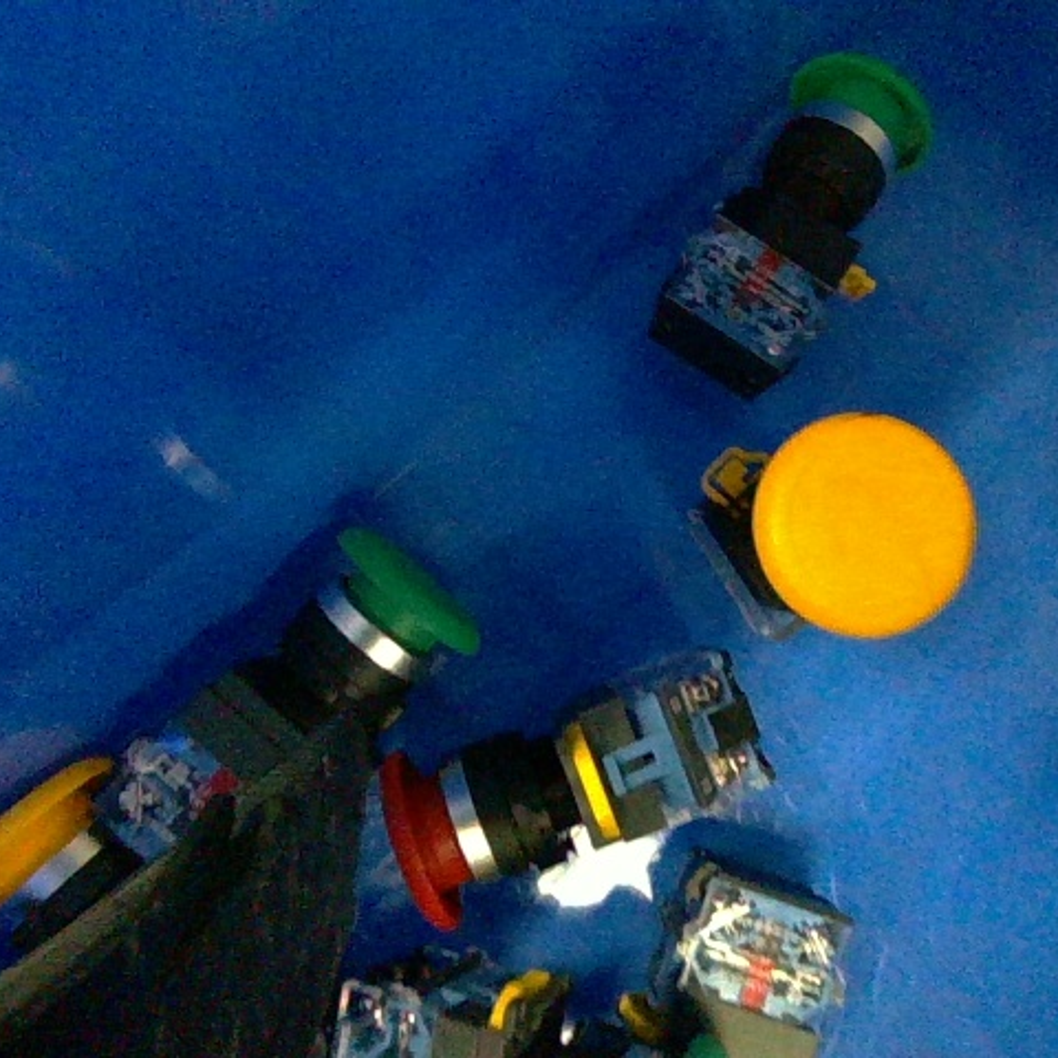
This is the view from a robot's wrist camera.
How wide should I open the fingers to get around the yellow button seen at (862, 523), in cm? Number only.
3.7
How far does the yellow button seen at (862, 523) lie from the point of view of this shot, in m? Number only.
0.144
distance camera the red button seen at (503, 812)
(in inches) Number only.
6.8
